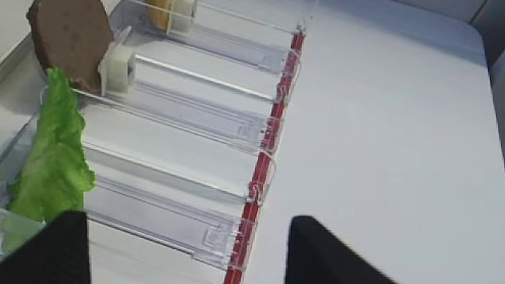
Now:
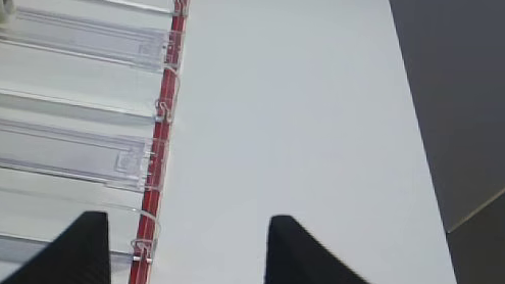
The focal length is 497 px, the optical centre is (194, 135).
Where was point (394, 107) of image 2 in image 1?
[494, 225]
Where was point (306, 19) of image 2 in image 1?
[407, 122]
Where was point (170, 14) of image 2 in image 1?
[272, 101]
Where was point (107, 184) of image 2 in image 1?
[194, 256]
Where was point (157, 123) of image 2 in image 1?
[247, 203]
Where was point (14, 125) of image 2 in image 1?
[119, 186]
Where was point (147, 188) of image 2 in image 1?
[230, 267]
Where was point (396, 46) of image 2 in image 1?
[501, 161]
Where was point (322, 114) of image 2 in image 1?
[416, 221]
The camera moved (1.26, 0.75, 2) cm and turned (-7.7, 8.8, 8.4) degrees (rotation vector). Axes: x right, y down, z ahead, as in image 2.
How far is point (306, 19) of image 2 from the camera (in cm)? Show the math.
Same point in image 1: (407, 122)
Lens distortion: small
With the camera's turn undone = (407, 122) rotated by (7.7, -8.8, -8.4) degrees = (316, 32)
Disparity in y = 32 − 19 = 13 px
Pixels from centre = 32 − 135 = -103 px
Depth = (focal length × move down − pixels from centre × move ahead) ÷ disparity = (497 × 0.75 − (-103) × 2) ÷ 13 = (372.75 − (-206)) ÷ 13 = 578.75 ÷ 13 = 44.5 cm
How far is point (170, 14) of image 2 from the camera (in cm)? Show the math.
Same point in image 1: (272, 101)
Lens distortion: small
With the camera's turn undone = (272, 101) rotated by (7.7, -8.8, -8.4) degrees = (185, 28)
Disparity in x = 185 − 170 = 15 px
Pixels from centre = 185 − 194 = -9 px
Depth = (focal length × move right − pixels from centre × move ahead) ÷ disparity = (497 × 1.26 − (-9) × 2) ÷ 15 = (626.22 − (-18)) ÷ 15 = 644.22 ÷ 15 = 42.9 cm
